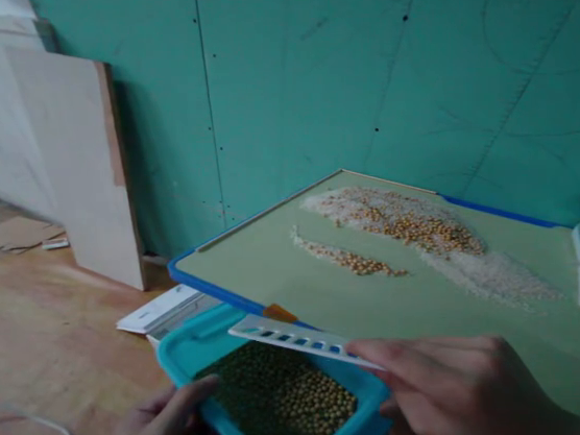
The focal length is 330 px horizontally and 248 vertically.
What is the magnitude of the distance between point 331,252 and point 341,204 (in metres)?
0.138

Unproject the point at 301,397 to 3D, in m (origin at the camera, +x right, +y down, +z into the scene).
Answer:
(0.013, 0.255, 0.333)

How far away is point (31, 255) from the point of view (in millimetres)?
1557

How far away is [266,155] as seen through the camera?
790 mm

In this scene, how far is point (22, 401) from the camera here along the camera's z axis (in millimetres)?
953

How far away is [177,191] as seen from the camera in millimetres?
1104

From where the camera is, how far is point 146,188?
1.203 metres

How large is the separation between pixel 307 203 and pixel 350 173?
7.24 inches

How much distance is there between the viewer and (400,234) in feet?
1.488

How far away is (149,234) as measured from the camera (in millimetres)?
1439

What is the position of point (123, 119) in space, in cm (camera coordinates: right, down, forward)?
(-44.9, -35.4, 99.0)

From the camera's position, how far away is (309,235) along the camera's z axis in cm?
45.2

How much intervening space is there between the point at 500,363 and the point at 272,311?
214 millimetres

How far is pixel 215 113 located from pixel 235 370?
0.698 metres

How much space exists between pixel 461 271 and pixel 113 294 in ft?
4.223

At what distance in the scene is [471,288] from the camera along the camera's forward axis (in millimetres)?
355

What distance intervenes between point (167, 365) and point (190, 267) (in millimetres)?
136

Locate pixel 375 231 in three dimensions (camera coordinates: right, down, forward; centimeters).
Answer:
(12.7, 2.7, 45.9)
